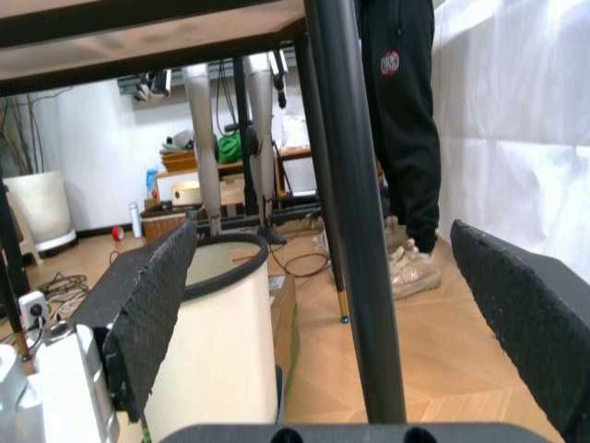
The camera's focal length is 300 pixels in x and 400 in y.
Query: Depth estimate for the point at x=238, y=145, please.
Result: 2.25 meters
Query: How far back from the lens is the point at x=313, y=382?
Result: 0.86 meters
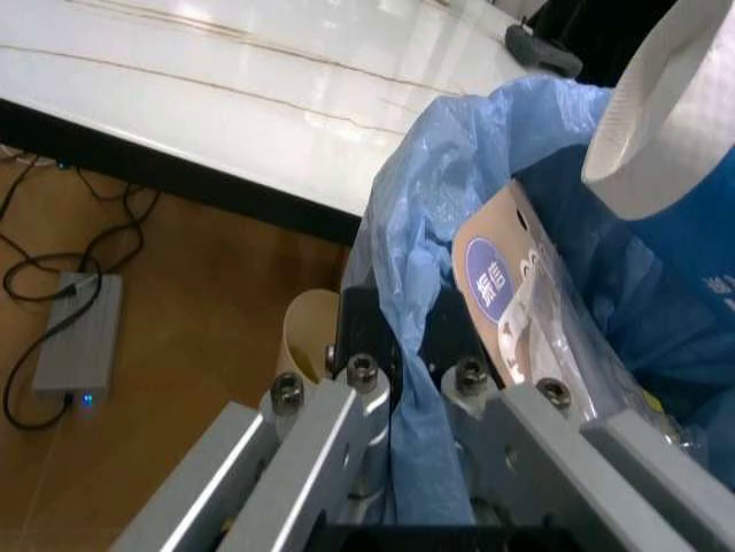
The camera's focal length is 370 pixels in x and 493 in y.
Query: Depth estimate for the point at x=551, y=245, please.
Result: 0.20 meters
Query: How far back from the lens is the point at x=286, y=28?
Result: 0.44 meters
